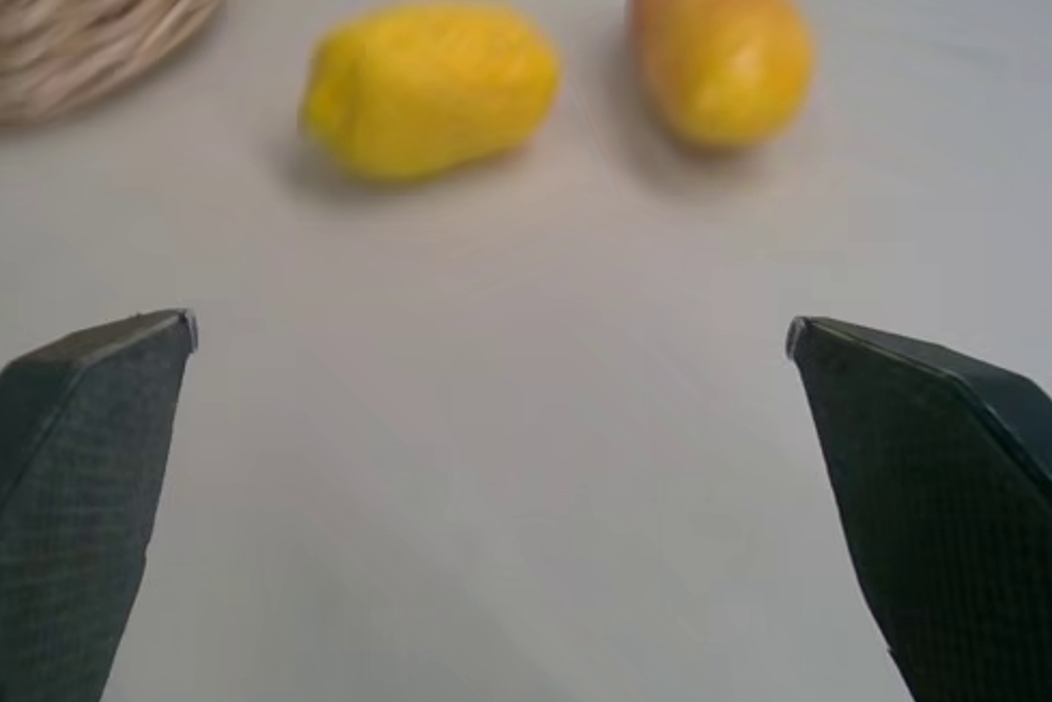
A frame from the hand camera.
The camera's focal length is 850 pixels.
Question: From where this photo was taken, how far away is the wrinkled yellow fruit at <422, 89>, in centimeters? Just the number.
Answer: 22.7

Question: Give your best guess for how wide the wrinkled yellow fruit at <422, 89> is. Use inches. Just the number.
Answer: 1.8

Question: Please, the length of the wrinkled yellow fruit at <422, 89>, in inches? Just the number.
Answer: 3.0

